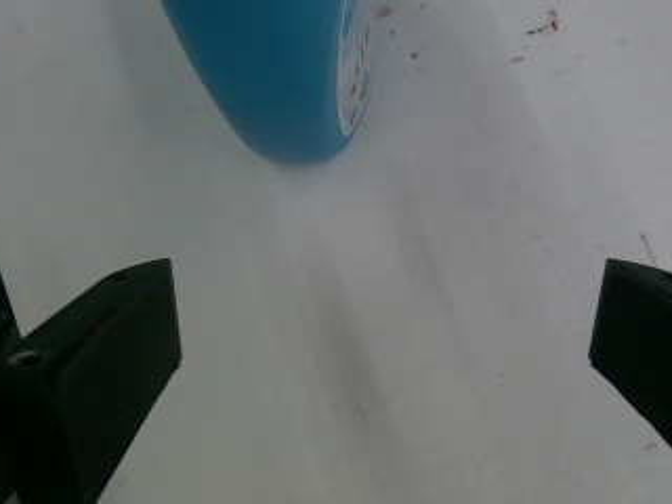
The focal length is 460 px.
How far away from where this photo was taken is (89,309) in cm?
7.4

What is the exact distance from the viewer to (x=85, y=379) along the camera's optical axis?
0.065 m

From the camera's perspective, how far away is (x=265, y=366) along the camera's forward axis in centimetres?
17.4

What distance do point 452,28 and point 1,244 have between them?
203 mm

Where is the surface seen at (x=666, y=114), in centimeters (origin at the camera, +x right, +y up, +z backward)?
(12.9, 5.4, -17.5)

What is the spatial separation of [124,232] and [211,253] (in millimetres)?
36

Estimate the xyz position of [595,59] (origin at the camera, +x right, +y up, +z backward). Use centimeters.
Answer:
(10.3, 7.7, -17.8)

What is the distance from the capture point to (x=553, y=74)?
17.9cm

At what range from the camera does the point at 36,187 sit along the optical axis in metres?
0.187

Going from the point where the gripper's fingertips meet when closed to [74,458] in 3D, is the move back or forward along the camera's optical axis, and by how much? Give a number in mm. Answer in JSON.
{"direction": "back", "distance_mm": 50}

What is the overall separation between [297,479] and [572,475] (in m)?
0.101

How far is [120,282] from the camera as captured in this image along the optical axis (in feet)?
0.275

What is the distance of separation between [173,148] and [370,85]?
83mm

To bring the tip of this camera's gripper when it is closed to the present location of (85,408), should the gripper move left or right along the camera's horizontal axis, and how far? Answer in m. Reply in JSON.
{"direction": "left", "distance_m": 0.046}

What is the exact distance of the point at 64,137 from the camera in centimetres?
18.9

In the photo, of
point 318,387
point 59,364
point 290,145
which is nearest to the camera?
point 59,364

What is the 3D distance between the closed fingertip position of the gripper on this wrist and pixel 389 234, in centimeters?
6.6

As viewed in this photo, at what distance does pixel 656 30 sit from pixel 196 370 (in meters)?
0.225

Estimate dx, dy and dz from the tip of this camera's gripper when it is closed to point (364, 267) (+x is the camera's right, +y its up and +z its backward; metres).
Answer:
(0.000, 0.000, -0.063)

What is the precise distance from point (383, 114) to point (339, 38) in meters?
0.076

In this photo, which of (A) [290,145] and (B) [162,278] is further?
(A) [290,145]

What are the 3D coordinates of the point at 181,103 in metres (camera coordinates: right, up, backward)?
(-0.063, 0.061, -0.187)

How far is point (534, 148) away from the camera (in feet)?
0.578

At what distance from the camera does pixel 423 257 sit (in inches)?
6.87

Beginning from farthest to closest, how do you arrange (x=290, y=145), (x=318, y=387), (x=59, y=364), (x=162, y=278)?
(x=318, y=387)
(x=290, y=145)
(x=162, y=278)
(x=59, y=364)

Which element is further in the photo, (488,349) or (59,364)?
(488,349)

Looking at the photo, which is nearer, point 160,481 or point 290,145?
point 290,145
